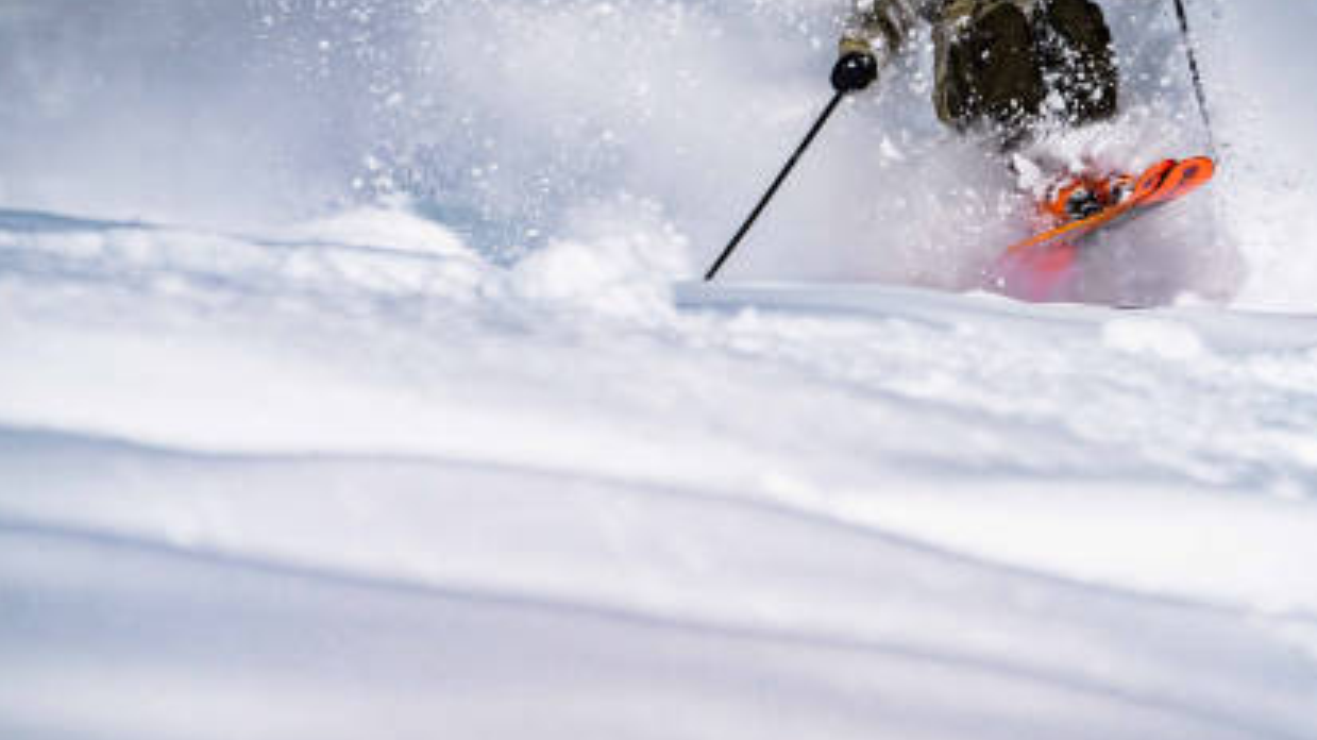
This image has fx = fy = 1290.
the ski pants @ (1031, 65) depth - 12 feet
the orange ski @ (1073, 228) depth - 12 feet
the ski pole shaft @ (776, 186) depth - 11 feet
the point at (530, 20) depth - 19 feet
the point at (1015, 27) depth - 12 feet
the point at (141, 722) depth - 4 feet
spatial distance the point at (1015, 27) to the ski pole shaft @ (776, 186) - 3 feet
